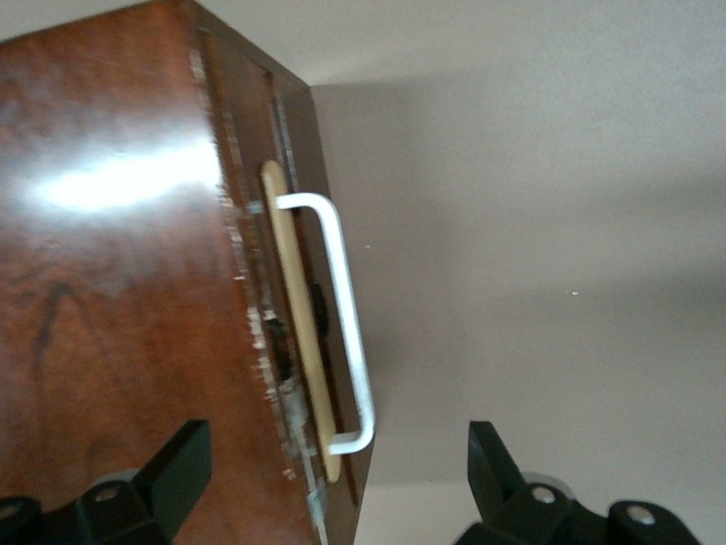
Let me know the depth of the spot at pixel (657,468). Give it in cm. A rough figure will do.
42 cm
Let me know the depth of the spot at pixel (40,243). Give it in cm. A rough figure will do.
22 cm
Let me know the depth of the spot at pixel (486,466). Give it in cm. A rough figure will do.
12 cm
